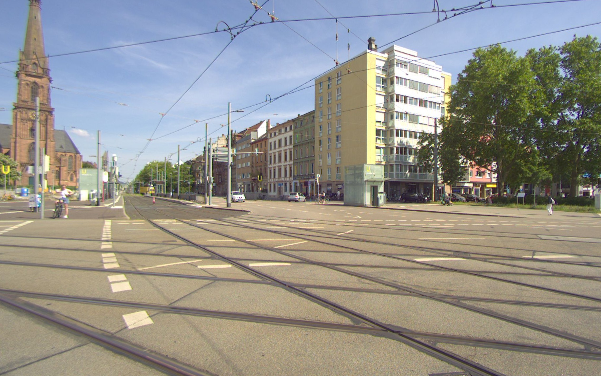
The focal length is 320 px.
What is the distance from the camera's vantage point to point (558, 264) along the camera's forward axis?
6.72 meters

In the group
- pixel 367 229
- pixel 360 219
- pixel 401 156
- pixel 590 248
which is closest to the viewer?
pixel 590 248

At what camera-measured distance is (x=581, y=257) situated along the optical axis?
7.52 meters

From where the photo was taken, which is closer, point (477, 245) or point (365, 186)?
point (477, 245)

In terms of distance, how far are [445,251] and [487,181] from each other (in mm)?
66820

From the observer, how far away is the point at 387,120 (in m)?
52.4

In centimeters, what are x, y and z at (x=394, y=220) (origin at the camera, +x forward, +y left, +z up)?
(1656, -483, -161)

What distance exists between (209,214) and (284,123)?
5631cm

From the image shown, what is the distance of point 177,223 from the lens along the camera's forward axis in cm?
1540

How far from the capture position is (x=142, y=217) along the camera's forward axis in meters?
19.5

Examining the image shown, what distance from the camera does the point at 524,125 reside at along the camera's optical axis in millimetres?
37164

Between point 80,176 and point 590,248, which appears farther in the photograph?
point 80,176

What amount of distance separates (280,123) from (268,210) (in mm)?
54246

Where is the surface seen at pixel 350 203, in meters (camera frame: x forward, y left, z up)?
(34.46, -5.34, -1.59)

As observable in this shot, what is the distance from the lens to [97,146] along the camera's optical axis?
33.0m

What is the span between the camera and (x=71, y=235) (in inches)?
452

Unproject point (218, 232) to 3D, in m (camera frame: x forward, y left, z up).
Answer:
(12.27, 3.09, -1.61)

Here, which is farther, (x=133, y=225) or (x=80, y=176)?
(x=80, y=176)

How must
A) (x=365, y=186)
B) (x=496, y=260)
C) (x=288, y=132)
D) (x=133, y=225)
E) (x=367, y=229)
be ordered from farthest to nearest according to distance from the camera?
(x=288, y=132) → (x=365, y=186) → (x=133, y=225) → (x=367, y=229) → (x=496, y=260)

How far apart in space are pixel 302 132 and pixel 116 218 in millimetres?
53261

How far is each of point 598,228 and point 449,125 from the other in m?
33.6

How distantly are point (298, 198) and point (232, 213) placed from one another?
2695 centimetres

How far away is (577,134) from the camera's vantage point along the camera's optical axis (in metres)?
39.9
